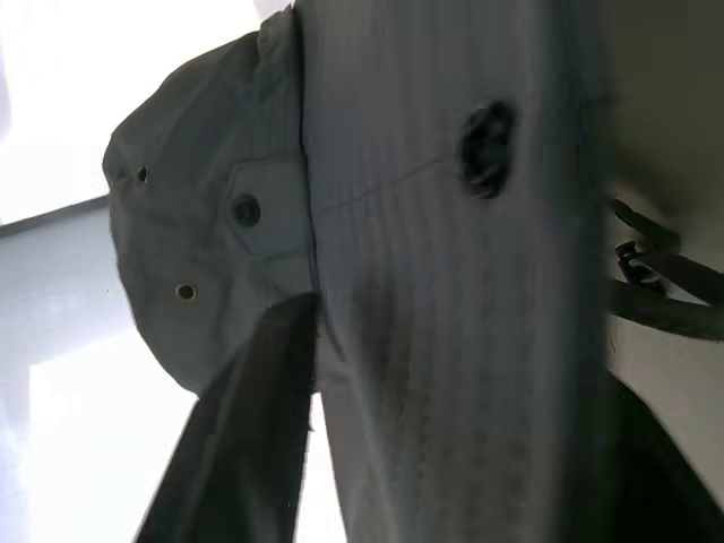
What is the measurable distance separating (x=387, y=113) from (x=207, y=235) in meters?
0.10

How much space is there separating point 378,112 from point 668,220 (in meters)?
0.11

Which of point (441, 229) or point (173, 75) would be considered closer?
point (441, 229)

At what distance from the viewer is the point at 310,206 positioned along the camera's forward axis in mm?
150

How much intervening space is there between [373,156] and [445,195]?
2.4 cm

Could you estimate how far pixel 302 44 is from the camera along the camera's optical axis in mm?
142

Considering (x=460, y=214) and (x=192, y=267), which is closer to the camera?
(x=460, y=214)

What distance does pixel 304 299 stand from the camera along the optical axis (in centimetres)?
9.2

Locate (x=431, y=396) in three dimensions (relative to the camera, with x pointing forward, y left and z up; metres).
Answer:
(0.076, -0.012, -0.021)

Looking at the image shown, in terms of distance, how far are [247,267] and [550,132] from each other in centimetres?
12.0

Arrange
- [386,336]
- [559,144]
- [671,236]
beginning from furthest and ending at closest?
[671,236], [386,336], [559,144]

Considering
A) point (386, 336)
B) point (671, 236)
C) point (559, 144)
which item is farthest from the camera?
point (671, 236)

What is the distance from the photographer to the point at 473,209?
0.07 metres

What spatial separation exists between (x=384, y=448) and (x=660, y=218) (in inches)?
4.81

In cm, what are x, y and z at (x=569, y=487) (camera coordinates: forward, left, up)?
(6.4, -3.0, -3.1)

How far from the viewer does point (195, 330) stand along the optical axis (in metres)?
0.18

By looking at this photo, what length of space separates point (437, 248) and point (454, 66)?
0.089ft

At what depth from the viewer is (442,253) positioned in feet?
0.23

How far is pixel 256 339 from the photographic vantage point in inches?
3.03

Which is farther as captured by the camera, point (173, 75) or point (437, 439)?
point (173, 75)

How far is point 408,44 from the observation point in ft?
0.23

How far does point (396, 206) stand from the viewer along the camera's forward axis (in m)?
0.08

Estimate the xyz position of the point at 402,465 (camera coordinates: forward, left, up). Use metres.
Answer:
(0.086, -0.008, -0.037)
